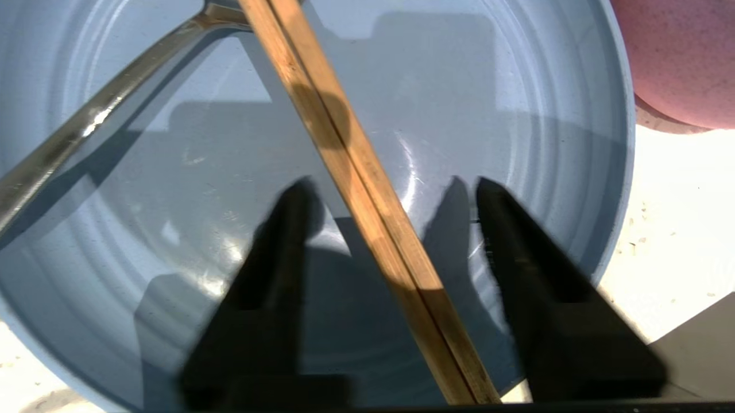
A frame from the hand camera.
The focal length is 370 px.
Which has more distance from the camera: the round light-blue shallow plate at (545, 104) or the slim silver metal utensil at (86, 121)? The round light-blue shallow plate
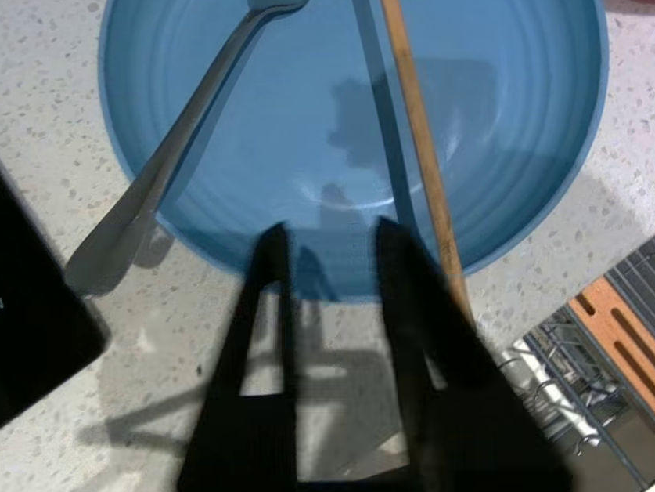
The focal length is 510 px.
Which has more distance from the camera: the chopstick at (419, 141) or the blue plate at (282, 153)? The blue plate
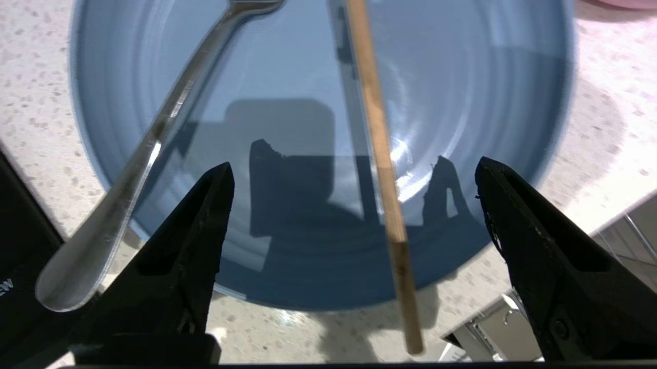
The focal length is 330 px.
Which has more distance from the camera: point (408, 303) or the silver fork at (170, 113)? The silver fork at (170, 113)
